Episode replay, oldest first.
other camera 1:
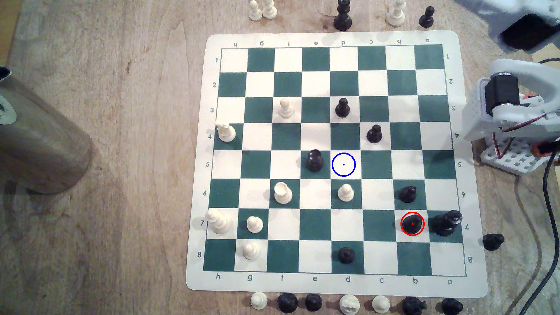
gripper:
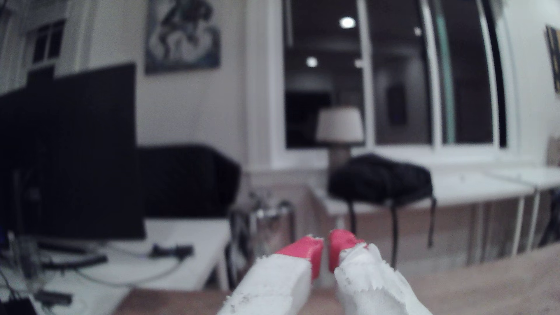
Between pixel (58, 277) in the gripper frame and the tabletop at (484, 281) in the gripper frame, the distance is 879 millimeters.
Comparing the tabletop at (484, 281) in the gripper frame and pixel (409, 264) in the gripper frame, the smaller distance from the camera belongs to the tabletop at (484, 281) in the gripper frame.
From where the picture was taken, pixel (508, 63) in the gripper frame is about 1825 millimeters away.
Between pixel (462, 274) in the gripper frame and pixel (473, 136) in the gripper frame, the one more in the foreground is pixel (462, 274) in the gripper frame.
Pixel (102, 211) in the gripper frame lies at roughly 586 millimeters from the camera.
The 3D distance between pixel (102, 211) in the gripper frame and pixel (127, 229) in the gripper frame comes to 62 millimeters.
